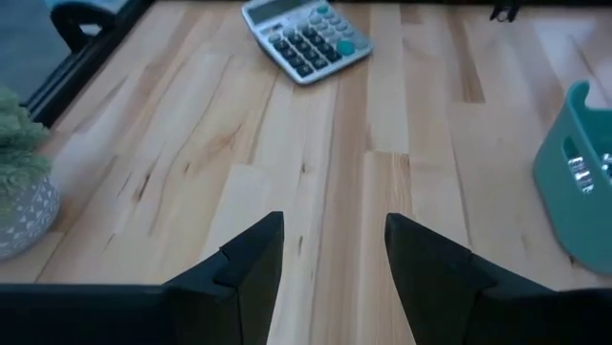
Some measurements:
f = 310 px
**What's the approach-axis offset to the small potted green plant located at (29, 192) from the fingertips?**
In the gripper's forward direction, the gap from the tips to the small potted green plant located at (29, 192) measures 12.7 cm.

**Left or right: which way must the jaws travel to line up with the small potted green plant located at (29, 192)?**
In the photo, the small potted green plant located at (29, 192) is found to the left of the gripper.

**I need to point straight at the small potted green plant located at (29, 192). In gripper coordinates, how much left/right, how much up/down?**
The alignment correction needed for the small potted green plant located at (29, 192) in the gripper frame is 23.3 cm to the left and 4.0 cm down.

